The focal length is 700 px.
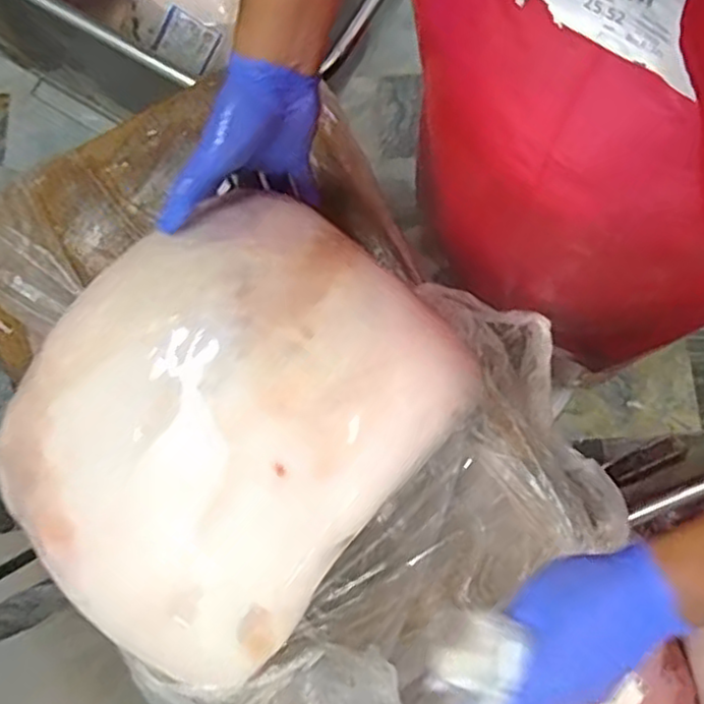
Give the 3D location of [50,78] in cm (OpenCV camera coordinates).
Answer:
(-48.5, -44.4, 114.0)

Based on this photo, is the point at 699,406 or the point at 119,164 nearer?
the point at 119,164

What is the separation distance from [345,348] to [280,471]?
0.306ft

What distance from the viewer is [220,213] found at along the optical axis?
0.54m

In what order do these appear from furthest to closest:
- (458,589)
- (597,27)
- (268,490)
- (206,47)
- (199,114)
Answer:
(206,47), (199,114), (458,589), (268,490), (597,27)

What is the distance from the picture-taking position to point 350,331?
502mm

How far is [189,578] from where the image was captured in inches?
18.93

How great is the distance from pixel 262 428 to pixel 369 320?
0.11m

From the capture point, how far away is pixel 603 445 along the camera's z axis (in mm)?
1355

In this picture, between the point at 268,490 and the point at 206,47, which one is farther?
the point at 206,47

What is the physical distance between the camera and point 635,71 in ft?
0.81

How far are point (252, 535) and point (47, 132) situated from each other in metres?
1.31

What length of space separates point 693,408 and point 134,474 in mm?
1185

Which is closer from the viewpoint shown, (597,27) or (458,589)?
(597,27)

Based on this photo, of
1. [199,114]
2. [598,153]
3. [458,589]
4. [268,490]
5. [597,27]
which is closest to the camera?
[597,27]

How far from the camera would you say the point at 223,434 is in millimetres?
476

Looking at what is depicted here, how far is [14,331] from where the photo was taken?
68.0cm

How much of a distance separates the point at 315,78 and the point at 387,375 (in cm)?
22.8

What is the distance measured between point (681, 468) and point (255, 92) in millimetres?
751

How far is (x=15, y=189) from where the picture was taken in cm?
69.7

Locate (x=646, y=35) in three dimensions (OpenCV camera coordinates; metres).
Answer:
(0.105, -0.112, 0.233)

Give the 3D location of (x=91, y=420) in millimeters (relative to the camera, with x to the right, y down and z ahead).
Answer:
(-173, 44, 494)

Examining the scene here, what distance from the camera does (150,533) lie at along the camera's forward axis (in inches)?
19.09
